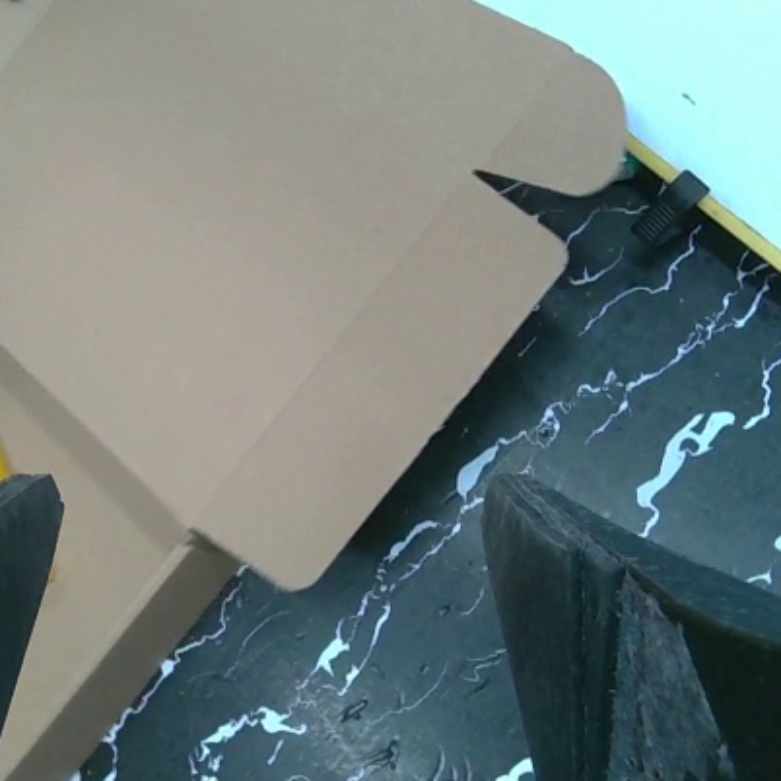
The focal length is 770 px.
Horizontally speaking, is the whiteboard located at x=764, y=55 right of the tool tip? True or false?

true

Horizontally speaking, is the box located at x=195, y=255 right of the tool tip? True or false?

false

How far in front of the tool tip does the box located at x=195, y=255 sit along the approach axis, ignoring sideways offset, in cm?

Roughly 17 cm.

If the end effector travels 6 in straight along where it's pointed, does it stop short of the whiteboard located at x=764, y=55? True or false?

true

